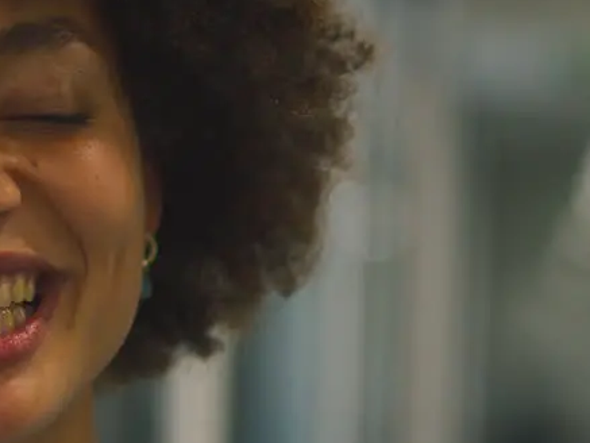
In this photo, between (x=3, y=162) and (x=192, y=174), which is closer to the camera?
(x=3, y=162)

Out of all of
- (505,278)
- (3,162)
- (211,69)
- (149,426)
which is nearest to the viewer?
(3,162)

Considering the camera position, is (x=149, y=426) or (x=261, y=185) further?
(x=149, y=426)

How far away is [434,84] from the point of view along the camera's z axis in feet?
23.0

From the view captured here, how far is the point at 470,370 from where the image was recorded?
37.0ft

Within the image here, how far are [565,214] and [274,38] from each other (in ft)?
38.8

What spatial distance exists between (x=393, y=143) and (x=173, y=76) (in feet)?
14.8

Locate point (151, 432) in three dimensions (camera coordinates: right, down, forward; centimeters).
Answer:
(-26, 38, 321)

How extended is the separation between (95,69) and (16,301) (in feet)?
0.54

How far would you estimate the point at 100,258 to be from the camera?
120 cm

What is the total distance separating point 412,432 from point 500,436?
624cm

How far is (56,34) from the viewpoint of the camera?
3.88 feet

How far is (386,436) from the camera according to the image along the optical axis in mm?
6126

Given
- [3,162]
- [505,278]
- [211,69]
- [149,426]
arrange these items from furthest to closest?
[505,278]
[149,426]
[211,69]
[3,162]

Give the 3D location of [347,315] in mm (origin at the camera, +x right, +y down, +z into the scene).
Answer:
(155, 276, 5284)

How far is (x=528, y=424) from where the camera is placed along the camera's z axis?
497 inches

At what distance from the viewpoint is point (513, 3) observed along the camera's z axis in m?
6.94

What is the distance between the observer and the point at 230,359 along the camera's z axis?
12.1ft

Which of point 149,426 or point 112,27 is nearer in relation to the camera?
point 112,27

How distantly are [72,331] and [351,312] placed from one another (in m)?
4.22

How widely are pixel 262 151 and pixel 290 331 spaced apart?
281cm

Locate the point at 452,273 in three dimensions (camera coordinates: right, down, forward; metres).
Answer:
(0.74, 0.24, 8.41)

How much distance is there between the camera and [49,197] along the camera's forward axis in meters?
1.17
